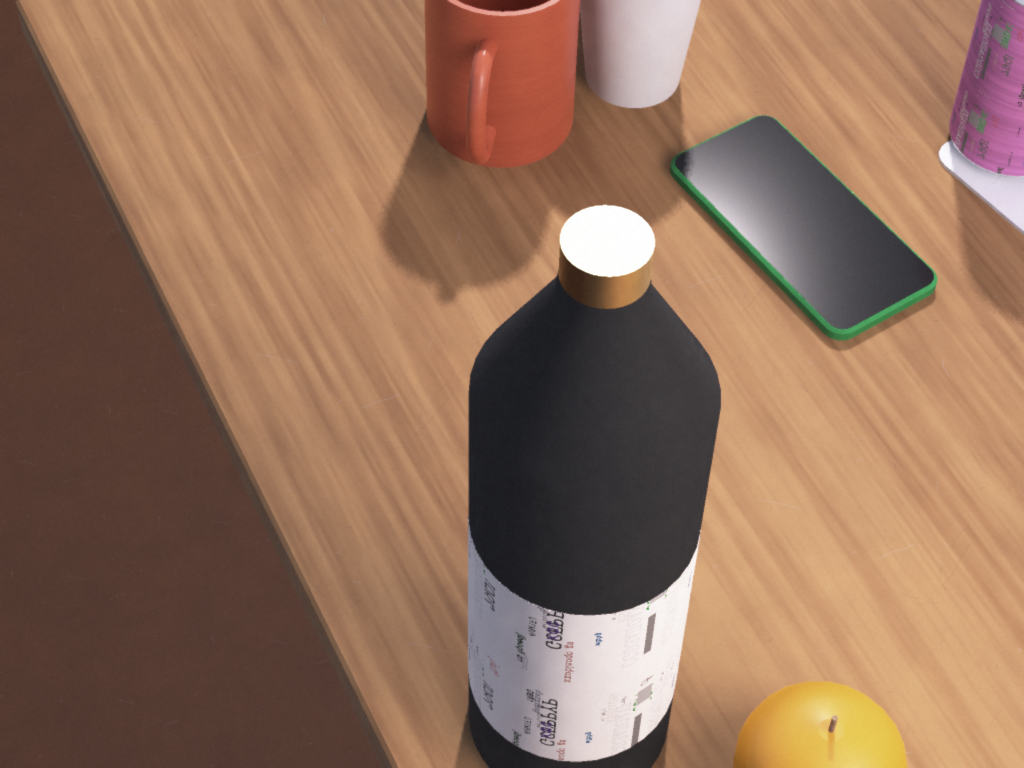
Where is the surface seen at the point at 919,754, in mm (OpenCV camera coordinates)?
(177, 161, 877)

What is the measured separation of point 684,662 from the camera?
90.3cm

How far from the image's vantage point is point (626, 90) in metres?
1.10

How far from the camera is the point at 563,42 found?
3.400 feet

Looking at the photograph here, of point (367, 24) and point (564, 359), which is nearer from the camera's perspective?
point (564, 359)

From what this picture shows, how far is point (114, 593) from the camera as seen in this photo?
201.3 cm

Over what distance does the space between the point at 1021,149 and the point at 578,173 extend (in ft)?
0.77

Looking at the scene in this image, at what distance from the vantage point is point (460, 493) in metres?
0.96

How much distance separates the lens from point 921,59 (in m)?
1.15

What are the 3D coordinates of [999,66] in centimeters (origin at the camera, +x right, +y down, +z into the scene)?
(24.9, -16.2, 103.0)

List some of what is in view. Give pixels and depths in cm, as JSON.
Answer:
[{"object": "mug", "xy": [500, 77], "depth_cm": 103.5}, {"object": "bottle", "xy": [585, 508], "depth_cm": 68.2}]

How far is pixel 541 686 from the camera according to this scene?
30.86 inches

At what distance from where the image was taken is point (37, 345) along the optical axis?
2.20 meters

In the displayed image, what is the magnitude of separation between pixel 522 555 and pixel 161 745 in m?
1.27

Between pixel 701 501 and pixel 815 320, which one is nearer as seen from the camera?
pixel 701 501

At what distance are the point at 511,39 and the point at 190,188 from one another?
19.4cm

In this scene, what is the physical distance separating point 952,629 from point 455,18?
1.264 feet

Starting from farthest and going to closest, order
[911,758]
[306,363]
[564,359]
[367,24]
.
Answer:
[367,24] > [306,363] > [911,758] > [564,359]
